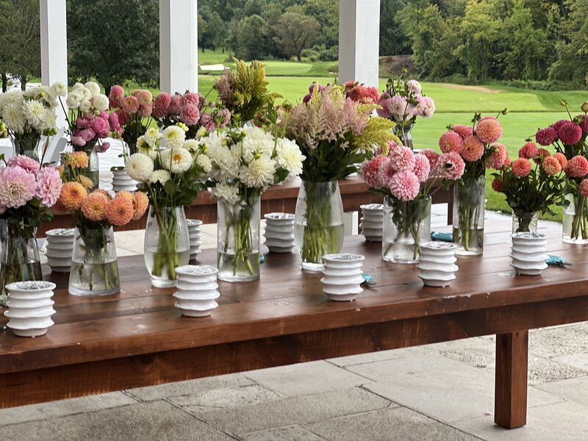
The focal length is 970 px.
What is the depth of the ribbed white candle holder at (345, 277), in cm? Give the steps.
Endpoints: (342, 253), (342, 301)
Actual size ≈ 11.4 cm
Apparent size = 301 − 253 = 48 px
Depth = focal length × actual size ÷ apparent size = 970 × 11.4 ÷ 48 = 230.4 cm
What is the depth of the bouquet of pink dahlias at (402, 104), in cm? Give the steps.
Endpoints: (405, 70), (412, 148)
Actual size ≈ 33.1 cm
Apparent size = √((412 − 405)² + (148 − 70)²) = 78 px
Depth = focal length × actual size ÷ apparent size = 970 × 33.1 ÷ 78 = 411.6 cm
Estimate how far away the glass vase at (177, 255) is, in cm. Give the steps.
Endpoints: (168, 207), (168, 288)
Actual size ≈ 20.2 cm
Apparent size = 288 − 207 = 81 px
Depth = focal length × actual size ÷ apparent size = 970 × 20.2 ÷ 81 = 241.9 cm
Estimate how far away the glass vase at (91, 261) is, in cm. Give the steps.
Endpoints: (95, 229), (95, 296)
Actual size ≈ 16.1 cm
Apparent size = 296 − 229 = 67 px
Depth = focal length × actual size ÷ apparent size = 970 × 16.1 ÷ 67 = 233.1 cm
